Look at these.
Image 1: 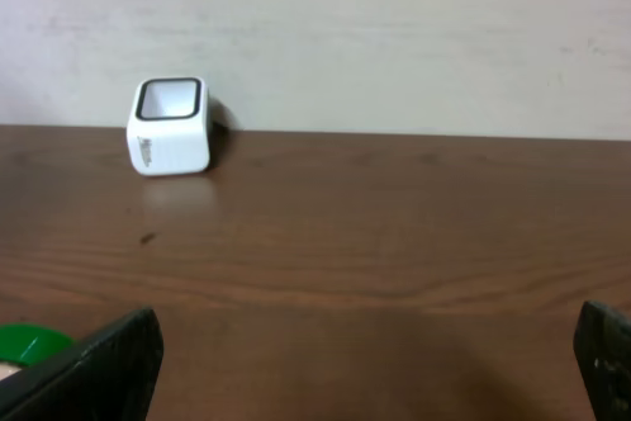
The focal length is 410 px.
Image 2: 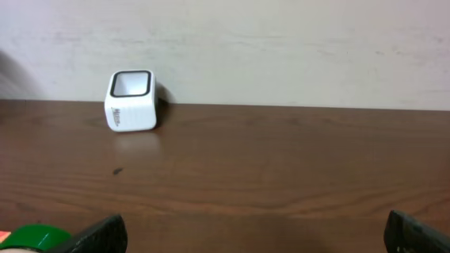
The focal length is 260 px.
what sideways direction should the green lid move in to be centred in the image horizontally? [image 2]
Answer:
Right
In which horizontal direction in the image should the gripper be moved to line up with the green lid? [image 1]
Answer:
Left
